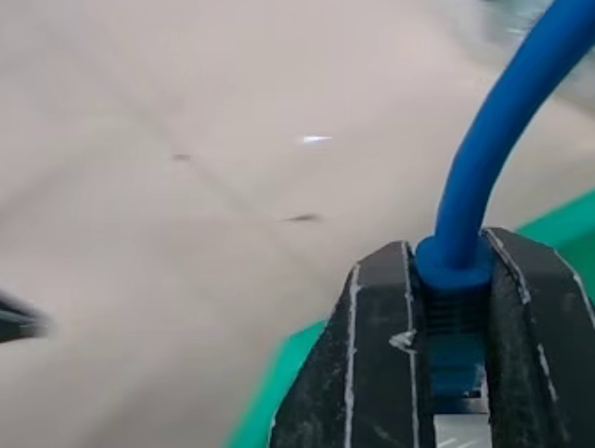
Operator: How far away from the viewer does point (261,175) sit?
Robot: 33.7 cm.
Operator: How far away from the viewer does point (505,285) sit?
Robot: 7.9 cm.
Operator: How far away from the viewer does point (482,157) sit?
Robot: 7.3 cm.
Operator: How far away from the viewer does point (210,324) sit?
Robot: 28.8 cm.
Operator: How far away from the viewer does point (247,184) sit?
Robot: 33.6 cm.
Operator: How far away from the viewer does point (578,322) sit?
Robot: 6.9 cm.
